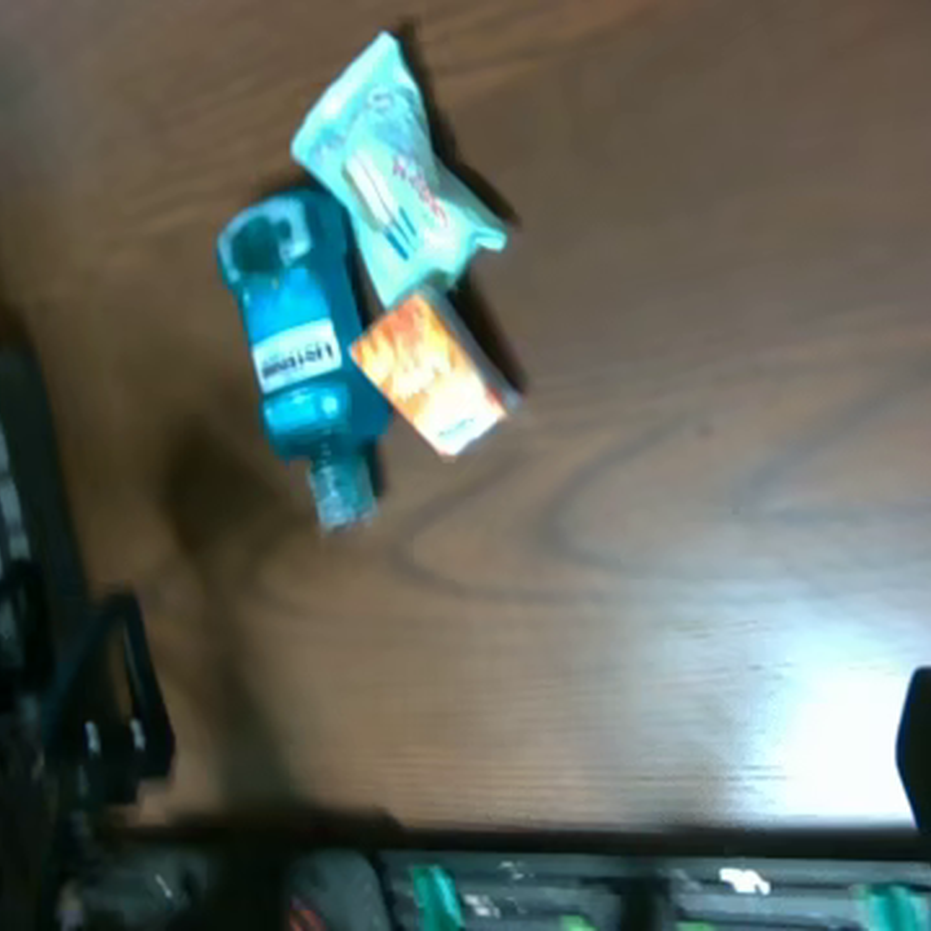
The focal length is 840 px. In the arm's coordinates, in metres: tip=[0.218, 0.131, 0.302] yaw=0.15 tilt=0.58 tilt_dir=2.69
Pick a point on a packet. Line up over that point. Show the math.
Packet: pixel (422, 223)
Where the gripper would land: (792, 475)
Gap right in the picture ≈ -0.161 m
Gap up in the picture ≈ 0.111 m
Picture right, in the arm's axes = (cos(yaw), sin(yaw)) = (cos(0.15), sin(0.15)) = (0.989, 0.149)
Picture up, in the arm's axes = (-sin(yaw), cos(yaw)) = (-0.149, 0.989)
Move = gap right × picture right + gap up × picture up = -0.161 × (0.989, 0.149) + 0.111 × (-0.149, 0.989) = (-0.176, 0.086) m
New position = tip + move = (0.218, 0.131) + (-0.176, 0.086) = (0.042, 0.217) m
Length of the move = √((-0.176)² + 0.086²) = 0.196 m
Lined up before the move (within 0.02 m)? 0.196 ≥ 0.02, so no
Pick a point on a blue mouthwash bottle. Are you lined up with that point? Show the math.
Blue mouthwash bottle: pixel (285, 244)
Where the gripper would land: (792, 475)
Gap right in the picture ≈ -0.242 m
Gap up in the picture ≈ 0.106 m
Picture right, in the arm's axes = (cos(yaw), sin(yaw)) = (cos(0.15), sin(0.15)) = (0.989, 0.149)
Picture up, in the arm's axes = (-sin(yaw), cos(yaw)) = (-0.149, 0.989)
Move = gap right × picture right + gap up × picture up = -0.242 × (0.989, 0.149) + 0.106 × (-0.149, 0.989) = (-0.255, 0.069) m
New position = tip + move = (0.218, 0.131) + (-0.255, 0.069) = (-0.037, 0.200) m
Length of the move = √((-0.255)² + 0.069²) = 0.264 m
Lined up (within 0.02 m)? 0.264 ≥ 0.02, so no
